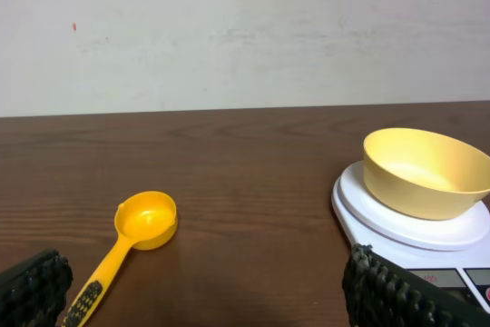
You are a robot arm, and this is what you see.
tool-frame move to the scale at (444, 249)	Right 21.5 centimetres; down 11.5 centimetres; forward 13.5 centimetres.
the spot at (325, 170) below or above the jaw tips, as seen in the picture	Above.
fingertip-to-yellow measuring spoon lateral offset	Left 7.0 centimetres.
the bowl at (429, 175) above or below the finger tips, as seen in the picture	Above.
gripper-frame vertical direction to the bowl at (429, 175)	Down.
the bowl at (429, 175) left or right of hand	Right.
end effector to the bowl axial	21.7 centimetres.
